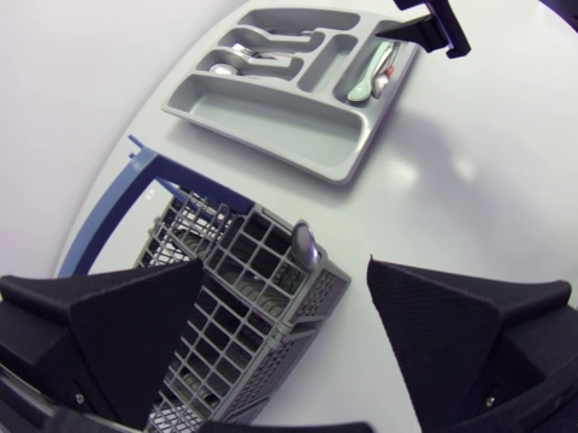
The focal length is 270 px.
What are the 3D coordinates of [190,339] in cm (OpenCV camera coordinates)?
(-7.0, 9.0, 17.4)

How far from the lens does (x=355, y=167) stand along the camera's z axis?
0.275 m

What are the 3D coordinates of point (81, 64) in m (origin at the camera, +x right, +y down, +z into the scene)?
(-0.467, -0.330, 0.405)

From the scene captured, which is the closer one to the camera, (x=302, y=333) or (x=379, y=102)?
(x=302, y=333)

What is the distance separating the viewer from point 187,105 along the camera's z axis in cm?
44.6

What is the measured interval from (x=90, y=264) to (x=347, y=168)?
23.7 centimetres

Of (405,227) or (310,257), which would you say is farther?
(405,227)

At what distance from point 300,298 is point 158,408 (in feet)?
0.531

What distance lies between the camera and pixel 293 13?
0.400 metres

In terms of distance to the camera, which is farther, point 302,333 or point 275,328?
point 302,333

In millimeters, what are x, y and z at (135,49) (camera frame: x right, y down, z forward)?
(-375, -398, 494)

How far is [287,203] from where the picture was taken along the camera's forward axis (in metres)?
0.321

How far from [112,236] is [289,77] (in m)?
0.429

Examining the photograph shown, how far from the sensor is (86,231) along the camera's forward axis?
0.108 meters

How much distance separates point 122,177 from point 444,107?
34.1 centimetres

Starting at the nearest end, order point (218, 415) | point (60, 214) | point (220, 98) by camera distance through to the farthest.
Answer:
point (218, 415)
point (220, 98)
point (60, 214)

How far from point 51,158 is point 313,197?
600mm

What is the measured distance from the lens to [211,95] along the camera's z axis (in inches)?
17.76

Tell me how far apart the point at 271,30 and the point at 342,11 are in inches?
6.99

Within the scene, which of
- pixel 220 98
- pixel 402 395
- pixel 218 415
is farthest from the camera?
pixel 220 98

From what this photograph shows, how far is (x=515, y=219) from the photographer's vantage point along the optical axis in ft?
0.691

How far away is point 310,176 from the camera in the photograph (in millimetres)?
321

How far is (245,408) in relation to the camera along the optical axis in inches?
7.51
